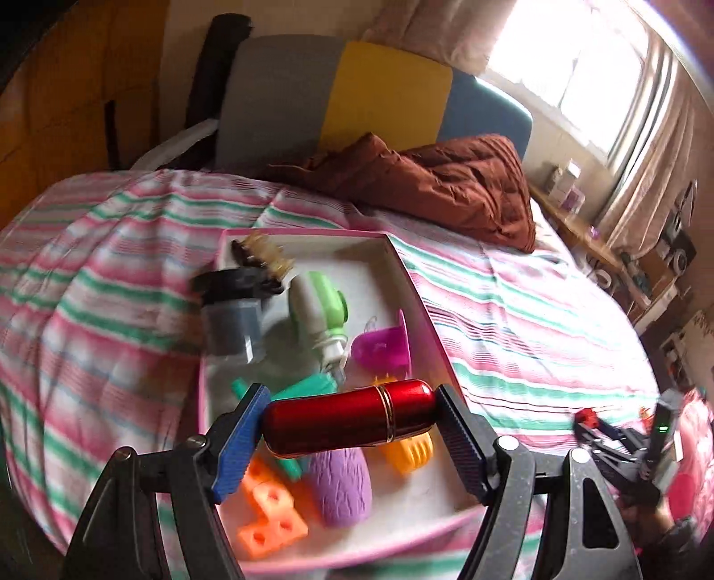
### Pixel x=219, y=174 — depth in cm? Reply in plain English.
The distance between the camera and pixel x=219, y=174 comes out to 40.2 cm.

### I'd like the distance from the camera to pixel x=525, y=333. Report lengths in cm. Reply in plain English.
Judging by eye, pixel x=525, y=333 is 32.5 cm from the camera.

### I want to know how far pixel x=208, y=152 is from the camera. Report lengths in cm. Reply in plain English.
The distance between the camera and pixel x=208, y=152 comes out to 78.5 cm.

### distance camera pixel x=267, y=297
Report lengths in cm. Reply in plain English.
Measured from the camera, pixel x=267, y=297 is 25.1 cm away.

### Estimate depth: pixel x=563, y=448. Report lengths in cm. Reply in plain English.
Measured from the camera, pixel x=563, y=448 is 21.8 cm away.

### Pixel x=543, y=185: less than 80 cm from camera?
no

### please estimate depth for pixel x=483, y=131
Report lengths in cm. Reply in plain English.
The camera is separated from pixel x=483, y=131 by 73.2 cm.

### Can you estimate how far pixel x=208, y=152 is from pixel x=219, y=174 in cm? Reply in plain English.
distance from pixel x=219, y=174 to pixel x=208, y=152 is roughly 59.1 cm

